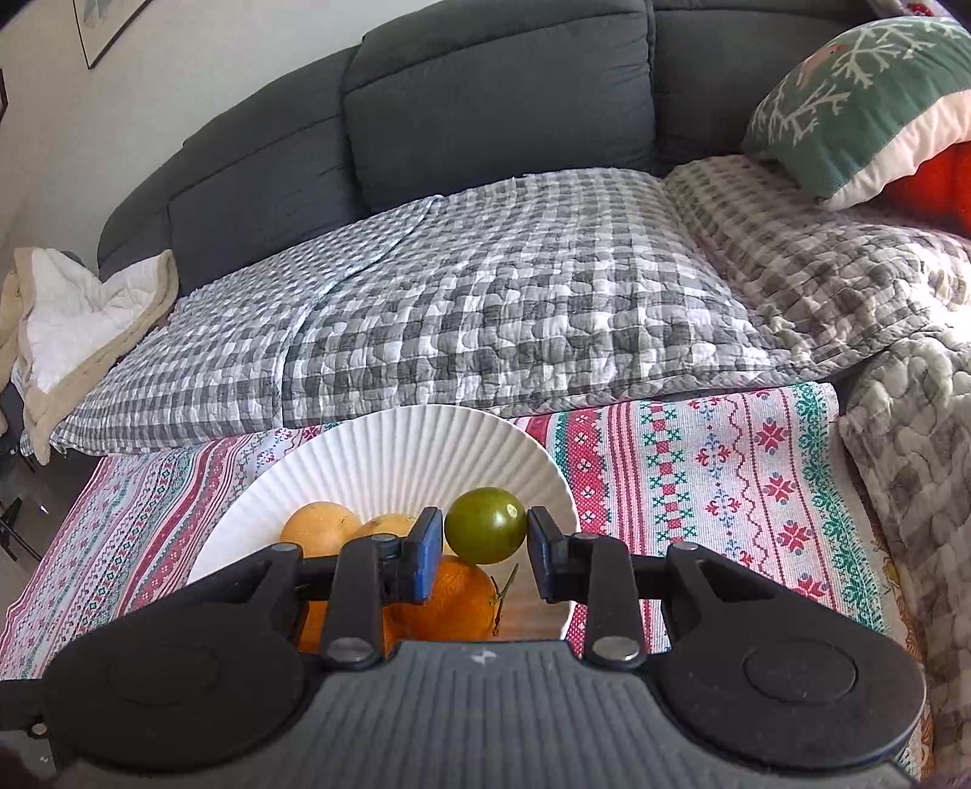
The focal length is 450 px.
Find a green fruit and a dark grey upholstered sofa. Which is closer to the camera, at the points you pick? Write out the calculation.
Green fruit: at (486, 526), depth ≈ 13.2 cm
Dark grey upholstered sofa: at (498, 90), depth ≈ 58.9 cm
Depths: 13.2 < 58.9
Answer: green fruit
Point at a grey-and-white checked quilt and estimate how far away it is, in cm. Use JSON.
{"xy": [486, 321], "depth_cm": 30.0}
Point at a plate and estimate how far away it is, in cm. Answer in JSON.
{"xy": [388, 453], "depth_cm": 25.6}
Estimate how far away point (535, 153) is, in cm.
62.4
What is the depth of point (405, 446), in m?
0.253
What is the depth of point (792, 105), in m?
0.258
